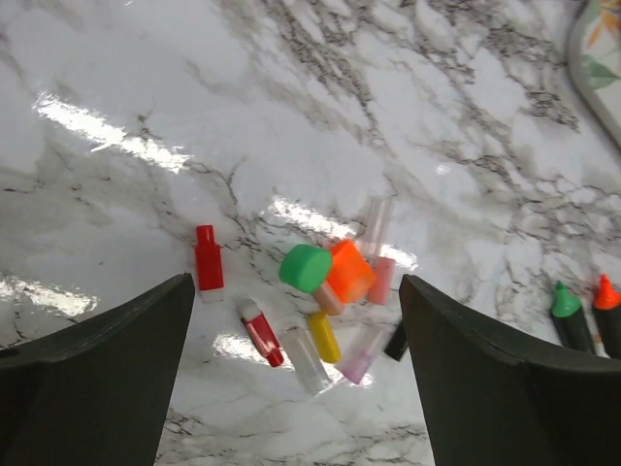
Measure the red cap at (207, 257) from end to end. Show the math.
Real span ≈ 3.4 cm
Edge pixels: (204, 226), (211, 288)
Apparent span = sqrt((211 - 204)^2 + (288 - 226)^2) = 62 px
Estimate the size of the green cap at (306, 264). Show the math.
Real span ≈ 2.4 cm
Edge pixels: (295, 288), (315, 247)
Apparent span = sqrt((315 - 295)^2 + (288 - 247)^2) = 46 px
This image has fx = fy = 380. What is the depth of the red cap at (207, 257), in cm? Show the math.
Distance from the camera = focal length * real span / apparent span = 380 * 3.4 / 62 = 20.8 cm
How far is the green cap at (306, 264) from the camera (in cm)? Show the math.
Distance from the camera = focal length * real span / apparent span = 380 * 2.4 / 46 = 19.8 cm
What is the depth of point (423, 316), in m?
0.123
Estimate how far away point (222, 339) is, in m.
0.215
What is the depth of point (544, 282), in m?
0.315
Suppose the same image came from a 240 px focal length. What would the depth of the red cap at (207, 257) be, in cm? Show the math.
Distance from the camera = focal length * real span / apparent span = 240 * 3.4 / 62 = 13.2 cm
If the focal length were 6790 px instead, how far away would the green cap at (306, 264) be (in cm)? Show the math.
Distance from the camera = focal length * real span / apparent span = 6790 * 2.4 / 46 = 354.3 cm
